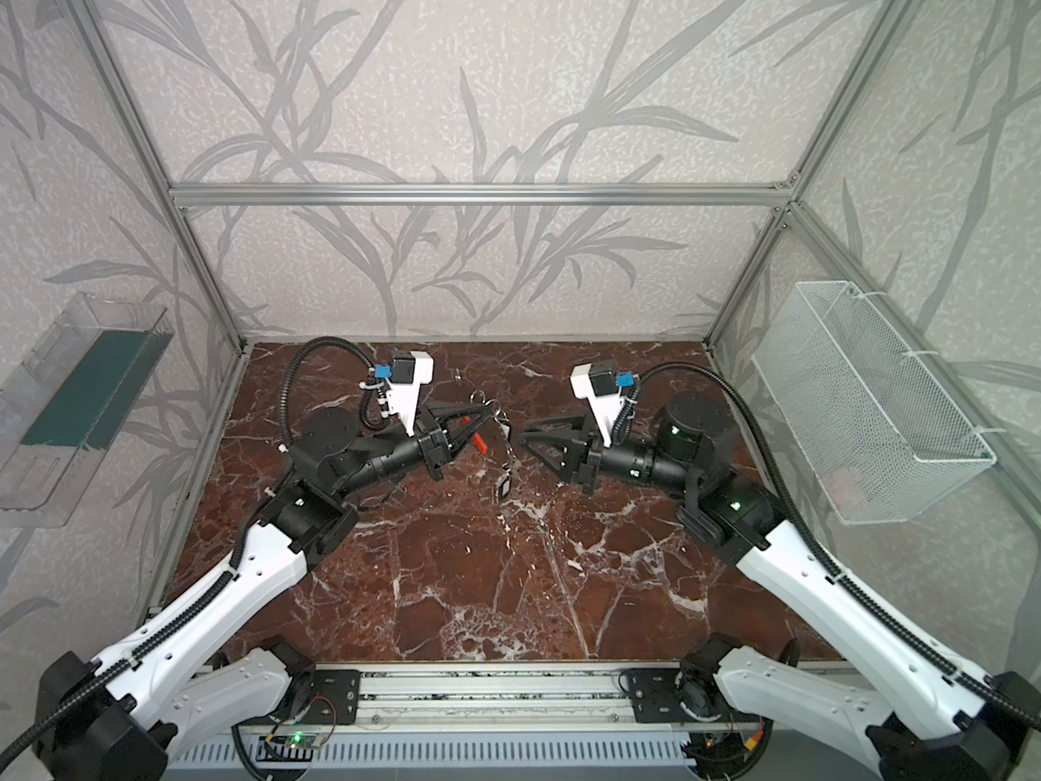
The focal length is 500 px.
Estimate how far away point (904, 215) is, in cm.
76.3
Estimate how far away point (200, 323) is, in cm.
113.3
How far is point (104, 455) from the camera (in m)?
0.65
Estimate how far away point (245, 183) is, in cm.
96.8
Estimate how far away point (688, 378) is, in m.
1.18
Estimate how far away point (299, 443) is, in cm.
50.1
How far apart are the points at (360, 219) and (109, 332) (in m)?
0.50
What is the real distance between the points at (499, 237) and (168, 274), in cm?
68.3
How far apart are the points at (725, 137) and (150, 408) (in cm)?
118.1
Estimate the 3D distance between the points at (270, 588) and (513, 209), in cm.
82.6
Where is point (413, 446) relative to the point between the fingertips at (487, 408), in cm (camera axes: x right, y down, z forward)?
-8.8, 4.1, -4.6
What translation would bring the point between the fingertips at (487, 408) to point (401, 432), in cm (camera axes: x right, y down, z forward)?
-10.2, 2.5, -4.2
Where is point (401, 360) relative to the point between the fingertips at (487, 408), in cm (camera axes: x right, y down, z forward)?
-9.9, -5.6, -6.9
